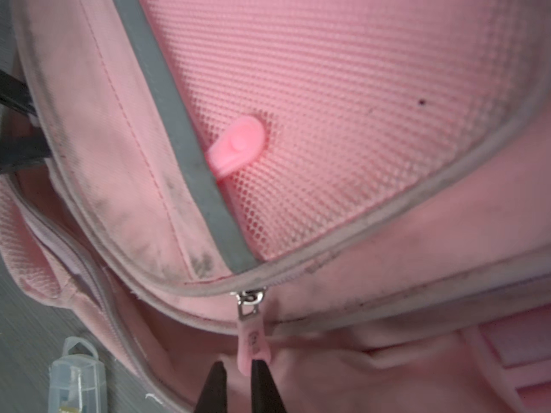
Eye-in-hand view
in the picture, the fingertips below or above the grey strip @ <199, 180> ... below
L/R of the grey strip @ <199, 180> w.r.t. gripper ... left
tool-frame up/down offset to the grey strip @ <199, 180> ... up by 54 millimeters
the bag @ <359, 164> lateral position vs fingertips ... right by 30 millimeters
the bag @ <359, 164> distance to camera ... 71 millimeters
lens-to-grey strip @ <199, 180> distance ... 92 millimeters
